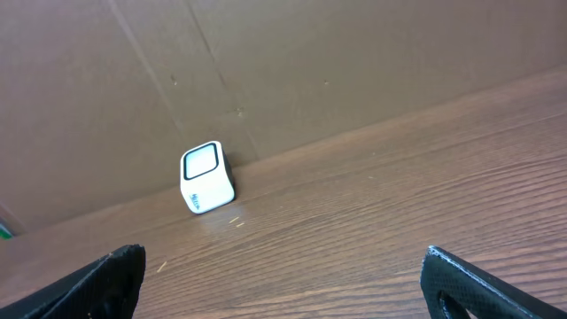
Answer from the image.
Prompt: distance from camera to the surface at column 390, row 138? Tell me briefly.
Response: Depth: 52.5 cm.

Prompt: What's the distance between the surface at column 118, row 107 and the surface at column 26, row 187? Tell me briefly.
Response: Somewhere around 40.5 cm.

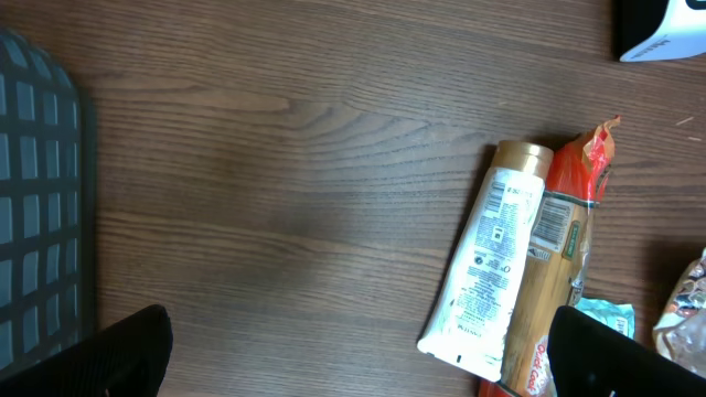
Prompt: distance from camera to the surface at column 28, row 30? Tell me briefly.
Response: Depth: 30.4 cm.

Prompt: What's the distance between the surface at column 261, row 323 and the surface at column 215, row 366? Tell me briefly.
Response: Somewhere around 6.0 cm.

